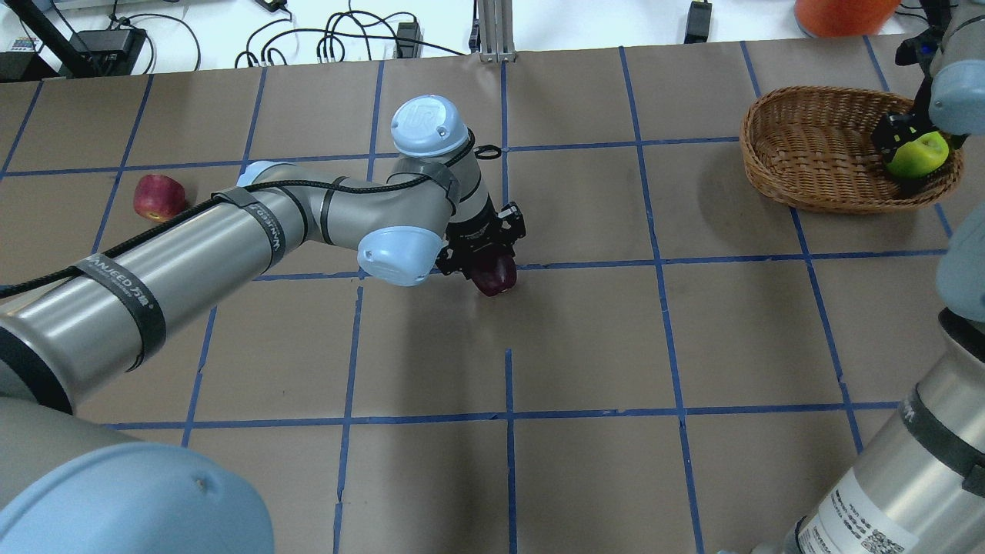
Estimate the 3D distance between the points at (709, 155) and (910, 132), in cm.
28.1
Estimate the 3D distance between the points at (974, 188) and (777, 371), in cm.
49.2
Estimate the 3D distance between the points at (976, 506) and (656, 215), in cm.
61.6
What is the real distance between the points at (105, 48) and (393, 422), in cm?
113.9
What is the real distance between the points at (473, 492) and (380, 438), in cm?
15.5
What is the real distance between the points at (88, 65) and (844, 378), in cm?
162.4
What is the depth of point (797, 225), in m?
0.888
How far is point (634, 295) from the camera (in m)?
0.855
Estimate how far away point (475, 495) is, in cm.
74.6
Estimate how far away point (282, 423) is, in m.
0.798
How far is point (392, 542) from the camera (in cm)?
72.3
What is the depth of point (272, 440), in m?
0.791
